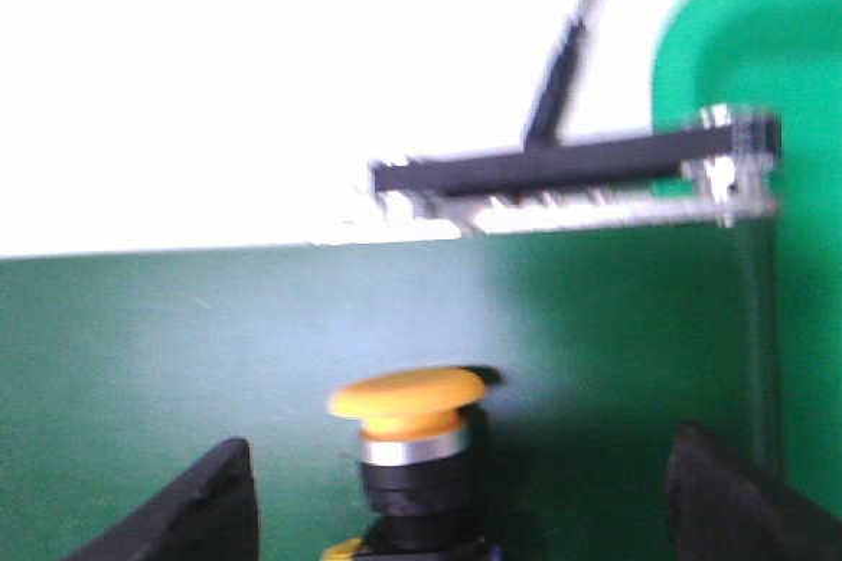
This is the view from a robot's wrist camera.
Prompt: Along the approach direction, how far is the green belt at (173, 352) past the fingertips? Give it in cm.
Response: 8.3 cm from the fingertips.

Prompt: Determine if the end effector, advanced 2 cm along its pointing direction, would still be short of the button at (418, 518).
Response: Yep

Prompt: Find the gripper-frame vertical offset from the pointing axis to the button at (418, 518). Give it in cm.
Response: Shift 4.0 cm down.

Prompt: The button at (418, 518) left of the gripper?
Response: Yep

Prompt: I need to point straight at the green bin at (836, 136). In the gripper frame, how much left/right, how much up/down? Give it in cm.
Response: You'd move 12.3 cm right and 3.6 cm up.

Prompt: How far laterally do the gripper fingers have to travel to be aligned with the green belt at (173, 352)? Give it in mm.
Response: It comes to 83 mm left.

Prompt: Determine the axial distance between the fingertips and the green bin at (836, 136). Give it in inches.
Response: Approximately 5.7 in.

